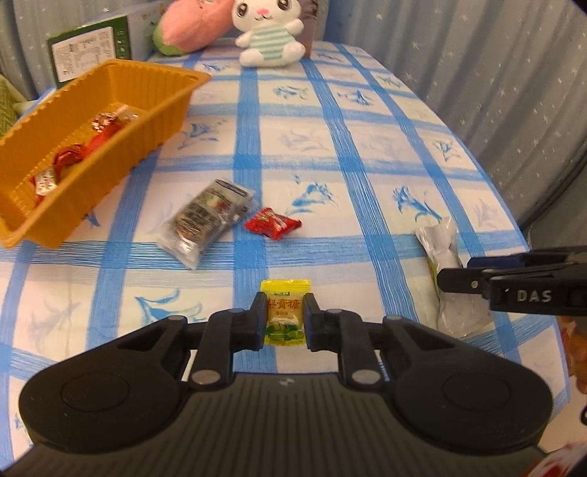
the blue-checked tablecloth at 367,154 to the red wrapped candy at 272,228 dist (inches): 7
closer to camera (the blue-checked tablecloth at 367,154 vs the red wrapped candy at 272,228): red wrapped candy
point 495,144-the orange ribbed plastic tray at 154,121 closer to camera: orange ribbed plastic tray at 154,121
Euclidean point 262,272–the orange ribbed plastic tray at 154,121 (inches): 7
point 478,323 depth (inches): 7
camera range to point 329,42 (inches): 25
